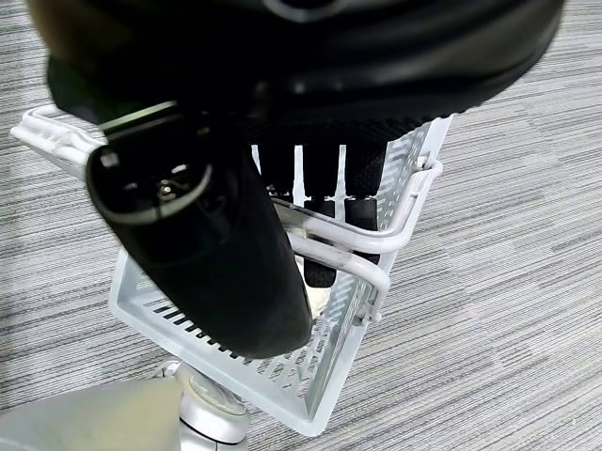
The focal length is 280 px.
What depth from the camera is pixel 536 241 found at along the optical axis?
76.9 centimetres

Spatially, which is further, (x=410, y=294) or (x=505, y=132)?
(x=505, y=132)

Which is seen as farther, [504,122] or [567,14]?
[567,14]

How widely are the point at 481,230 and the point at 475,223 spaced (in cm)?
2.4

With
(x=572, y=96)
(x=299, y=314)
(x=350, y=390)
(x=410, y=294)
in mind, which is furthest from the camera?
(x=572, y=96)

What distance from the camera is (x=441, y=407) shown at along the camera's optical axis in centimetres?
59.5

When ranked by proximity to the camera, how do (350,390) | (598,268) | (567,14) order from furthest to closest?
1. (567,14)
2. (598,268)
3. (350,390)

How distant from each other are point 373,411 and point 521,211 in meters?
0.67

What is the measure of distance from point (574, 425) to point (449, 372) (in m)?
0.30

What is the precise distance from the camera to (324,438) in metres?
0.55

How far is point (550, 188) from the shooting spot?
84.0cm

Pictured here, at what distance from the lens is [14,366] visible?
533mm

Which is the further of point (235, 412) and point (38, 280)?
point (38, 280)

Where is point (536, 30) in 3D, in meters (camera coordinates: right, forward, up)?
(0.041, 0.048, 0.035)

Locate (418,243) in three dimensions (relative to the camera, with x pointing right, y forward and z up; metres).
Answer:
(0.302, 0.728, -0.023)

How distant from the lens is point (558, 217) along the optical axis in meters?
0.81

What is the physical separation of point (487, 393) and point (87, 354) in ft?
2.74

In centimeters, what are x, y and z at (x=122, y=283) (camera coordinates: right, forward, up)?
(-15.9, 25.5, -4.3)

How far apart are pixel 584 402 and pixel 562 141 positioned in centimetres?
77.1

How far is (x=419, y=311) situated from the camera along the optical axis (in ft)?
2.18

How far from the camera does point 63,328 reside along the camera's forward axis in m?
0.57

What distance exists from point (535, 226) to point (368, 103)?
38.30 inches

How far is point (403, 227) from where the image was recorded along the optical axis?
4.74 inches
